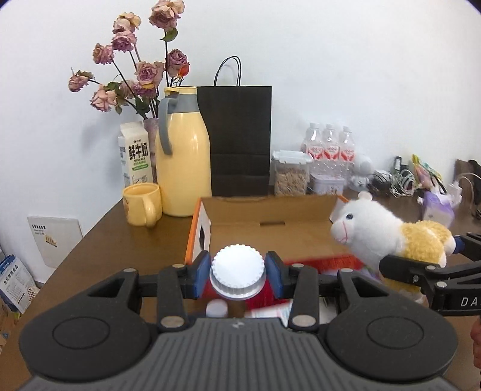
> When painting this scene from back to front, would the yellow thermos jug be painted after the white ribbed screw cap at (237, 263)?
[A] yes [B] no
[B] no
> Moving at the same steady speed straight from the camera, which could the gripper reach last, the white ribbed screw cap at (237, 263) or the yellow thermos jug?
[A] the yellow thermos jug [B] the white ribbed screw cap
[A] the yellow thermos jug
> If a scanner read this picture from top to bottom, which of the yellow thermos jug or the white ribbed screw cap at (237, 263) would get scanned last?
[A] the yellow thermos jug [B] the white ribbed screw cap
[B] the white ribbed screw cap
